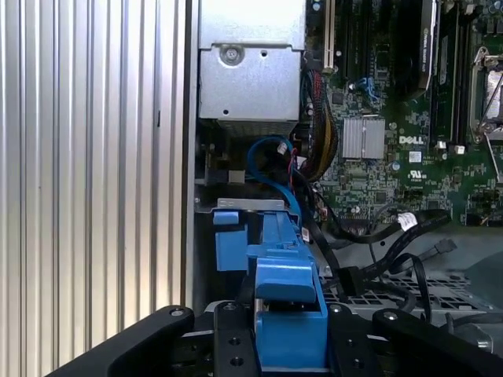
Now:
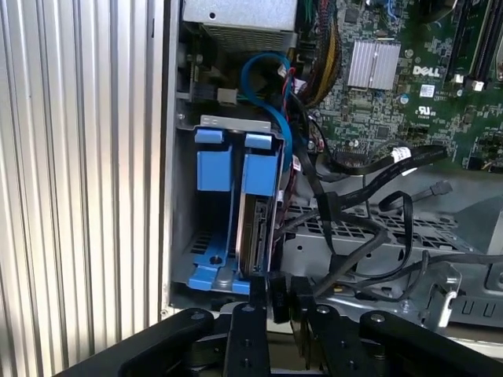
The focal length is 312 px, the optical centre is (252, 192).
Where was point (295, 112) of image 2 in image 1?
[298, 186]
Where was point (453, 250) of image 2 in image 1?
[474, 310]
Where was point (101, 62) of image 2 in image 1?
[110, 152]
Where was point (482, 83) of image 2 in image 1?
[463, 147]
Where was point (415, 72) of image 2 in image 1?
[401, 141]
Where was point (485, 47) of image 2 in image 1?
[458, 117]
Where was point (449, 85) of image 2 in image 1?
[433, 150]
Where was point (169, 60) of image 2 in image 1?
[188, 152]
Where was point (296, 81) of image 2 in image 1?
[297, 158]
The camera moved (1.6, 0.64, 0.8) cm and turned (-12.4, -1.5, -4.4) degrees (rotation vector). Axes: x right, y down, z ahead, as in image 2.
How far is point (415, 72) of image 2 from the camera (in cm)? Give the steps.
Match in image 1: (401, 141)
Lens distortion: small
With the camera's turn undone = (401, 141) rotated by (12.4, 1.5, 4.4) degrees = (427, 80)
Parallax in x = 427 - 415 = 12 px
Pixels from centre = 427 - 252 = 175 px
Depth = (focal length * move right - pixels from centre * move ahead) / parallax = (312 * 1.6 - 175 * 0.8) / 12 = (499.2 - 140) / 12 = 359.2 / 12 = 29.9 cm
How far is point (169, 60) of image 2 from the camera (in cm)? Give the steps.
Match in image 1: (188, 152)
Lens distortion: small
With the camera's turn undone = (188, 152) rotated by (12.4, 1.5, 4.4) degrees = (199, 76)
Parallax in x = 199 - 169 = 30 px
Pixels from centre = 199 - 252 = -53 px
Depth = (focal length * move right - pixels from centre * move ahead) / parallax = (312 * 1.6 - (-53) * 0.8) / 30 = (499.2 - (-42.4)) / 30 = 541.6 / 30 = 18.1 cm
